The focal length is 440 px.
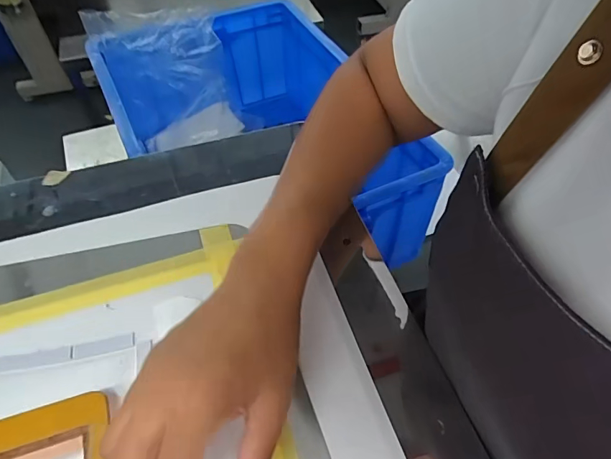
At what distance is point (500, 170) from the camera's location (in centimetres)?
22.7

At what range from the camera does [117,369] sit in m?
0.310

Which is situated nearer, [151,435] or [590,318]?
[590,318]

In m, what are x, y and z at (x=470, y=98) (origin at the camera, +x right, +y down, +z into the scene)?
(0.116, -0.092, 0.298)

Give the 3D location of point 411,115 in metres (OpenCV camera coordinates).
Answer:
(0.095, -0.101, 0.380)

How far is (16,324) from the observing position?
33.4cm

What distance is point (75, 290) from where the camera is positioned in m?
0.350

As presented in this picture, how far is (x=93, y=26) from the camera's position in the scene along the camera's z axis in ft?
2.291

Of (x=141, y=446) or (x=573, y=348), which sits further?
(x=141, y=446)

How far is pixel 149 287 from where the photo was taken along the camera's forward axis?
0.350m

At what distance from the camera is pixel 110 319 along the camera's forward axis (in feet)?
1.098

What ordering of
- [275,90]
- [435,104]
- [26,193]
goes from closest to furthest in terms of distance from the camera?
[435,104] < [26,193] < [275,90]

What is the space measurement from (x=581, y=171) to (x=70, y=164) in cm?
91.3

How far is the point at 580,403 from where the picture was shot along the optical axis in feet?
0.594

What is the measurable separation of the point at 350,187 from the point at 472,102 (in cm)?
11.1

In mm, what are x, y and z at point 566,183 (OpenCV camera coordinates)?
(121, -21, 193)

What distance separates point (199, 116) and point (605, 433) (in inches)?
30.29

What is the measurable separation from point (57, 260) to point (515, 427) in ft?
1.159

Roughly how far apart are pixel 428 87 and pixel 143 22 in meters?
0.554

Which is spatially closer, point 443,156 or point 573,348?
point 573,348

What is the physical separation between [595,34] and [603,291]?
4.48 inches

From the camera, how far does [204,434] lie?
0.739 ft

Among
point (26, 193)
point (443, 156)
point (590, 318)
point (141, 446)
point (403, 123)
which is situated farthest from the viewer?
point (443, 156)
